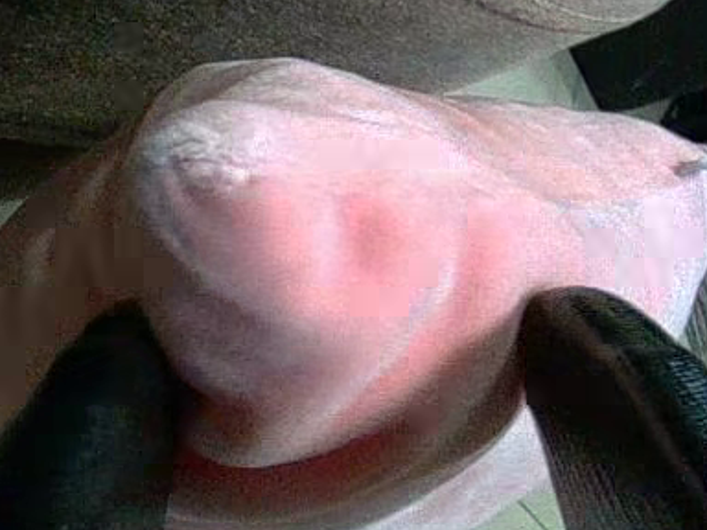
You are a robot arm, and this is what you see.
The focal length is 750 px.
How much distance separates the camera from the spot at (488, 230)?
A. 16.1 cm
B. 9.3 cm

B. 9.3 cm

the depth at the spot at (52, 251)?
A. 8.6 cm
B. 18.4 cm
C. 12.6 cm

C. 12.6 cm

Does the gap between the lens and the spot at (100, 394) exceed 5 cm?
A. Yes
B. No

A. Yes

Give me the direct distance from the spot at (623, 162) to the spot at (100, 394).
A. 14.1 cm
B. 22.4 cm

A. 14.1 cm

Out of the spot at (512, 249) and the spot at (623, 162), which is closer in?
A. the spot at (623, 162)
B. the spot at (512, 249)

B. the spot at (512, 249)

